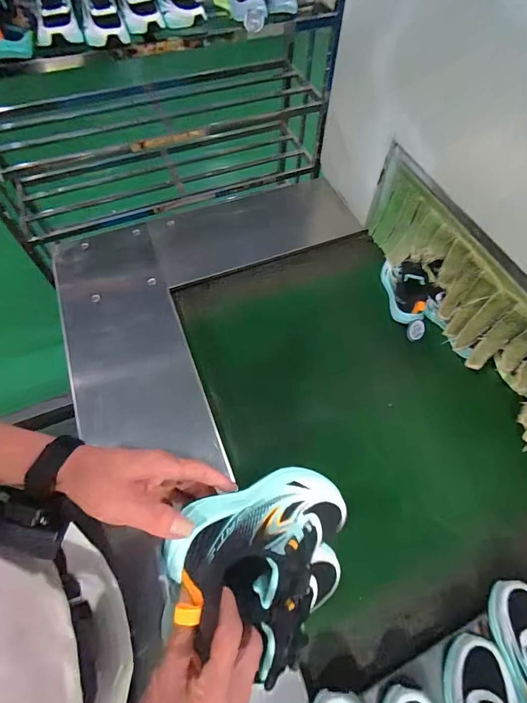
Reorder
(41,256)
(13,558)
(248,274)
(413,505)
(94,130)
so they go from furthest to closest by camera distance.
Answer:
(41,256) > (94,130) > (248,274) > (413,505) > (13,558)

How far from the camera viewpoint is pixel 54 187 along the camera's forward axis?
1176 mm

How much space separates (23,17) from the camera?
672 millimetres

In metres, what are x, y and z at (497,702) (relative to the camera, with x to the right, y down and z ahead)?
(0.296, 0.436, 0.515)

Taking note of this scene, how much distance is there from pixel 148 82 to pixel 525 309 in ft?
3.83

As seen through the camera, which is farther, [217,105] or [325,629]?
[217,105]

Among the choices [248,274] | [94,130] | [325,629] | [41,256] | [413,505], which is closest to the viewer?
[325,629]

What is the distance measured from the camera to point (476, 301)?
0.70m

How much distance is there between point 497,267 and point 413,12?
22.81 inches

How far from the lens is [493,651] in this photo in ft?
1.79

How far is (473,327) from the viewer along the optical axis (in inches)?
28.46

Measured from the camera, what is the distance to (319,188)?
98.3 cm

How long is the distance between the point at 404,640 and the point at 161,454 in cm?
52.0

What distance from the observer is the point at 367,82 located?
0.90 meters

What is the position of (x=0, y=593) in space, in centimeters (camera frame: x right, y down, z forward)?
(-21.6, 19.6, 33.8)

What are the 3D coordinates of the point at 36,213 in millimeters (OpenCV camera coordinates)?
(-738, -458, 1189)

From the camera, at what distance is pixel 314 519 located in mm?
414

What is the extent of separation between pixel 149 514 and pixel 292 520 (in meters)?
0.14

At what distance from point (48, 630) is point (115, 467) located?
5.57 inches

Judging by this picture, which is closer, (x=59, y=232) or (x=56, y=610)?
(x=56, y=610)

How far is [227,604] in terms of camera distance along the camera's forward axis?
33.5cm

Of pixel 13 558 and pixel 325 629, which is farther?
pixel 325 629

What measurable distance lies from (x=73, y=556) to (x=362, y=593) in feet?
1.46
